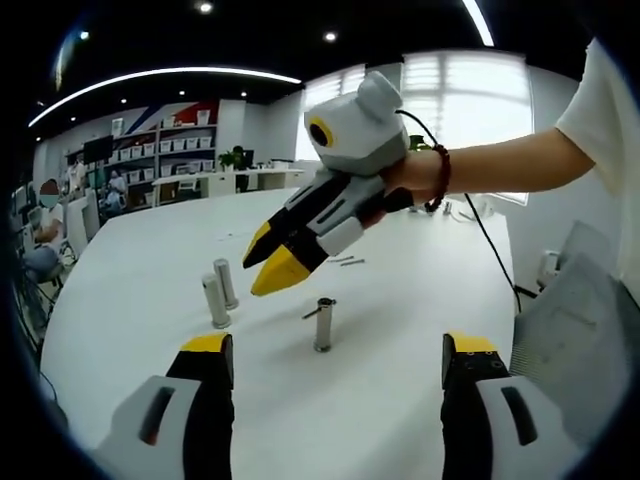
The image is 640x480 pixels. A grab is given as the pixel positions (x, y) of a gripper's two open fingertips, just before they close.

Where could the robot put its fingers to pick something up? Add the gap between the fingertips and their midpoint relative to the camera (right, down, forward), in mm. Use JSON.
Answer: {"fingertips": [[305, 324], [341, 326]], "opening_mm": 35, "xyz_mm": [-11, 79, 194]}

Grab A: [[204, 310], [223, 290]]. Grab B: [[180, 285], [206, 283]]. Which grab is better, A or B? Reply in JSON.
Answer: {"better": "A", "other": "misses"}

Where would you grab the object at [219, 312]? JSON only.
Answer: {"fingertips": [[199, 304], [231, 296]]}

